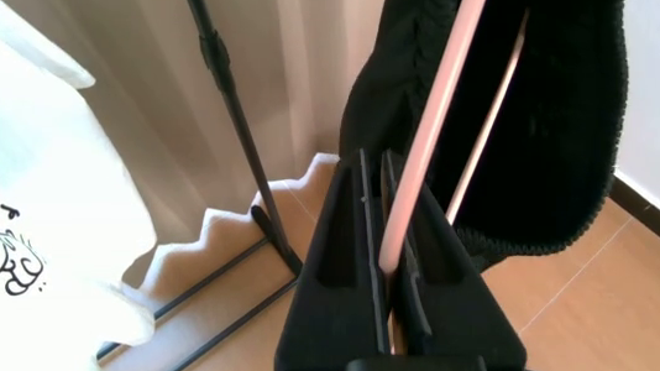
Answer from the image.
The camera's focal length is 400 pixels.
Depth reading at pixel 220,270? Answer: 124.4 centimeters
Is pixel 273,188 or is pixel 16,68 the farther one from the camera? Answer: Pixel 273,188
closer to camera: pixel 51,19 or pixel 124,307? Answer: Pixel 51,19
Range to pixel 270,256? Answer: 127.3 centimeters
